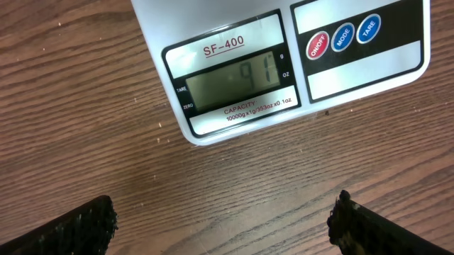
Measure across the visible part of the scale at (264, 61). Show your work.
Actual span: about 15.4 cm
Opposite edges: (158, 72), (423, 72)
Apparent span = 423 - 158 = 265 px
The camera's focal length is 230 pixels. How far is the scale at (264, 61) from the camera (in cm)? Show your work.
Distance = focal length * actual span / apparent span = 230 * 15.4 / 265 = 13.4 cm
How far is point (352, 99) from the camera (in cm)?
13.9
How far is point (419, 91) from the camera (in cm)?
15.2
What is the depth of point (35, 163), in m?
0.16
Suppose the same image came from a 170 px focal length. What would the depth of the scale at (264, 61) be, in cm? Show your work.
Distance = focal length * actual span / apparent span = 170 * 15.4 / 265 = 9.9 cm
